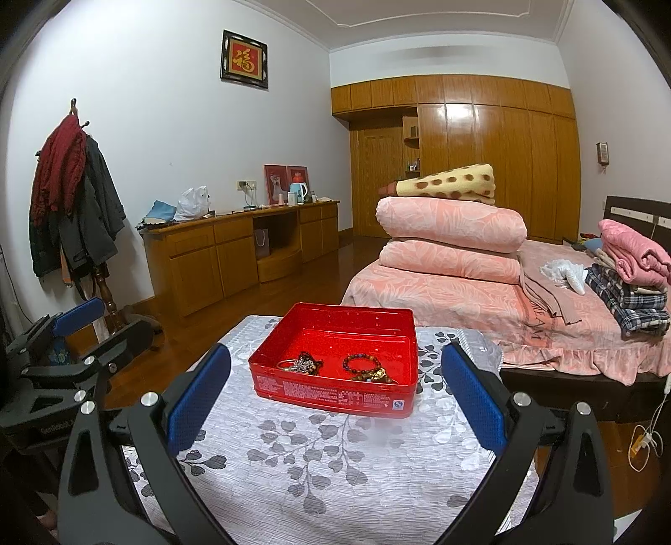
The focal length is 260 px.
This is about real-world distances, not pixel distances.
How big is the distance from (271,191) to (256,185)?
228mm

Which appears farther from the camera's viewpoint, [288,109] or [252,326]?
[288,109]

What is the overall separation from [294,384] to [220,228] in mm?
1616

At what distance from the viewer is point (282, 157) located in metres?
2.71

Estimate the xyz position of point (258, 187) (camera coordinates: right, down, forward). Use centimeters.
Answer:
(-81.6, -91.3, 249.2)

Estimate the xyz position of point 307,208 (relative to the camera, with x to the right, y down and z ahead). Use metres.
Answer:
(-0.289, -0.660, 2.517)

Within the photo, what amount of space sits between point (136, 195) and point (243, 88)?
5.089 feet

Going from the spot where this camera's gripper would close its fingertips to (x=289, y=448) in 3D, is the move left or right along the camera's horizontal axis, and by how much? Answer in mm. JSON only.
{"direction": "left", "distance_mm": 62}

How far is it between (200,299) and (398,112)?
349.8 cm

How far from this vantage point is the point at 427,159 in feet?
9.83

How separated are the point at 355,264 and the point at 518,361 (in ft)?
6.92

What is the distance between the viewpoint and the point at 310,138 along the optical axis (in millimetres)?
3101

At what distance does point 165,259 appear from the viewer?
139.5 cm

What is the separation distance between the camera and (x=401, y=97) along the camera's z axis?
9.343 ft

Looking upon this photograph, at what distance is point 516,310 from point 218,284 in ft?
5.87

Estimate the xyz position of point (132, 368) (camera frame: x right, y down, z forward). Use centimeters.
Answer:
(-119.7, 54.8, 108.1)

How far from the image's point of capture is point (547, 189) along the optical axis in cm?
229.5

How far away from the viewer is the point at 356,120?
3.68m

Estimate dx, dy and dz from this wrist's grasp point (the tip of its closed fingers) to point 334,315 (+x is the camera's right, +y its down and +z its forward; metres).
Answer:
(-0.006, 0.050, 0.413)

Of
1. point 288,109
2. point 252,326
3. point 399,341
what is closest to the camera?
point 399,341

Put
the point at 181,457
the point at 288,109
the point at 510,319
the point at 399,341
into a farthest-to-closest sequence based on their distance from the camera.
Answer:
the point at 288,109 > the point at 510,319 > the point at 399,341 > the point at 181,457

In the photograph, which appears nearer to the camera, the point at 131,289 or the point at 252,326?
the point at 252,326

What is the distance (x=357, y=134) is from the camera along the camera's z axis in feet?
12.51

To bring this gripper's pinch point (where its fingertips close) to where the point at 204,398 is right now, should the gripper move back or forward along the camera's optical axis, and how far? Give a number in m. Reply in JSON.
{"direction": "back", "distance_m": 0.049}

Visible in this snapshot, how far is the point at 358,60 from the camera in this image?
2.91m

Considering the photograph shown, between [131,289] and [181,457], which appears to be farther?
[131,289]

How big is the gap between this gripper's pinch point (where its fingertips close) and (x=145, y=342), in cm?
11.4
